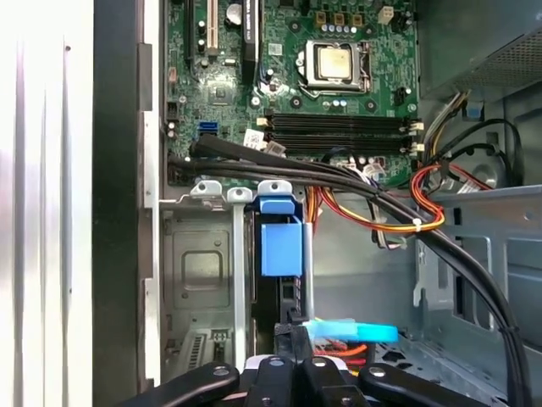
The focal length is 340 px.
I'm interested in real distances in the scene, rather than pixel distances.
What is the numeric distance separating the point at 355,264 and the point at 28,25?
0.384m

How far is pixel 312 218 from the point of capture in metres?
0.259

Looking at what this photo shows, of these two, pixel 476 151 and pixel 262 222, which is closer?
pixel 262 222

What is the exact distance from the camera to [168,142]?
0.301m

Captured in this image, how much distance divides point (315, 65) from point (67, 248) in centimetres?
28.8

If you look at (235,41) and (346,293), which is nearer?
(235,41)

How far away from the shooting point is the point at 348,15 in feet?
1.079

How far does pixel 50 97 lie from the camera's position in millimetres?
307

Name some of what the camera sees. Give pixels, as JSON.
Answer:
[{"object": "light blue cable", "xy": [351, 330]}]

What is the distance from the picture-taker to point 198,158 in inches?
11.52

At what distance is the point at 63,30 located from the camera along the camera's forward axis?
1.020ft

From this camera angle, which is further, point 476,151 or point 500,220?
point 476,151

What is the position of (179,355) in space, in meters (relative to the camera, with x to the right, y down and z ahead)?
(-0.071, 0.115, 0.258)

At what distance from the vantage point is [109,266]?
5.58 inches

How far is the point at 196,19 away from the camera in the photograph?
30.6 cm

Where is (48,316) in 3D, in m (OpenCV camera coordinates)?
(-0.201, 0.098, 0.298)

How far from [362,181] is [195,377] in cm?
20.6

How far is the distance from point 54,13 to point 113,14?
0.761ft
